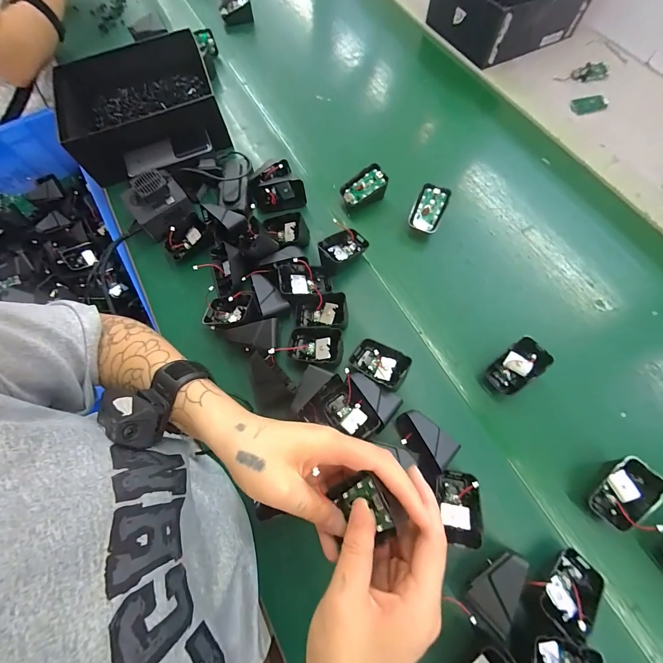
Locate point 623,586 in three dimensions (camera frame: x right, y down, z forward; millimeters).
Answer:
(295, 257, 333)

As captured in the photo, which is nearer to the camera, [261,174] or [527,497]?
[527,497]

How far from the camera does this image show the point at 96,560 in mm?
184

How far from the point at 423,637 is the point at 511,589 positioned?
0.174 m

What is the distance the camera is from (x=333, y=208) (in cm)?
52.3

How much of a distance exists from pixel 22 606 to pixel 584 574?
433mm

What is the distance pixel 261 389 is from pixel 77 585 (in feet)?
0.739

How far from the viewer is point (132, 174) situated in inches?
19.32

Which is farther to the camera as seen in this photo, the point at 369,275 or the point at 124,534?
the point at 369,275

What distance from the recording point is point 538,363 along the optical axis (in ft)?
1.253

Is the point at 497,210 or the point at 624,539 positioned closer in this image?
the point at 624,539

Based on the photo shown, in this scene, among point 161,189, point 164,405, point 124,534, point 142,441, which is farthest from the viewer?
point 161,189

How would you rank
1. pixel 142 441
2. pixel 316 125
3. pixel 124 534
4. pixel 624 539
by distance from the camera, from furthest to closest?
pixel 316 125 → pixel 624 539 → pixel 142 441 → pixel 124 534

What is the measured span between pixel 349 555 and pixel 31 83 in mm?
1016

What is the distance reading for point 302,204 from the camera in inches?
19.89

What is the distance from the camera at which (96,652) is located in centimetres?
16.5

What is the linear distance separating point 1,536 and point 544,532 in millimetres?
439

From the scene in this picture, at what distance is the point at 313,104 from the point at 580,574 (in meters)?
1.379

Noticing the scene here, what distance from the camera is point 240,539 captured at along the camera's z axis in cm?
33.7

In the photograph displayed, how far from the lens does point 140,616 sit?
0.192 metres

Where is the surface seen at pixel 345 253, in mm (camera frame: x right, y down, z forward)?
(20, -110, 465)

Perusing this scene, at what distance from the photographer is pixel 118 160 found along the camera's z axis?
610 millimetres

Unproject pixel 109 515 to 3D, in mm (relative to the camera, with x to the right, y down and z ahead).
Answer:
(-133, 111, 197)
